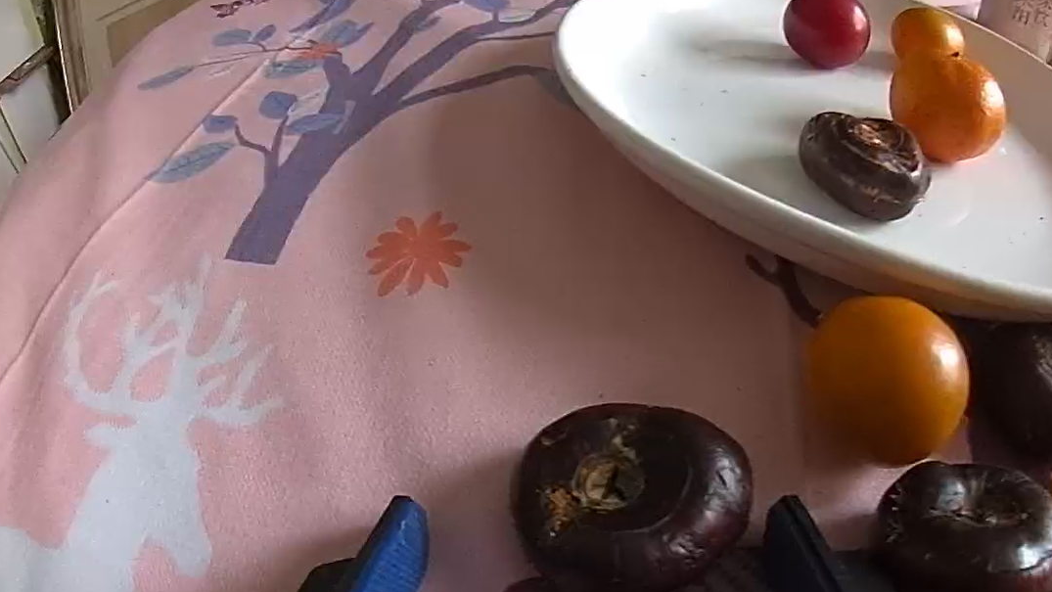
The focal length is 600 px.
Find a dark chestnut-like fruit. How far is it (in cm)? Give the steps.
Location: (631, 500)
Endpoints: (515, 494), (749, 517)
Size in pixels = √((749 - 515)² + (517 - 494)²) = 235 px
Physical size ≈ 4.3 cm
Distance from the camera = focal length · physical size / size in pixels = 600 · 4.3 / 235 = 11.0 cm
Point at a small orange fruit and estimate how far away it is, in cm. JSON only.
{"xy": [946, 103], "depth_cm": 17.2}
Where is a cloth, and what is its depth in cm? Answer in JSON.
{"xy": [310, 266], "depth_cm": 17.1}
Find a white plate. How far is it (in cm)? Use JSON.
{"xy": [680, 63], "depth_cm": 23.4}
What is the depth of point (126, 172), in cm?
20.8
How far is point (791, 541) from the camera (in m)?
0.098
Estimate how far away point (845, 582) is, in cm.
8.2
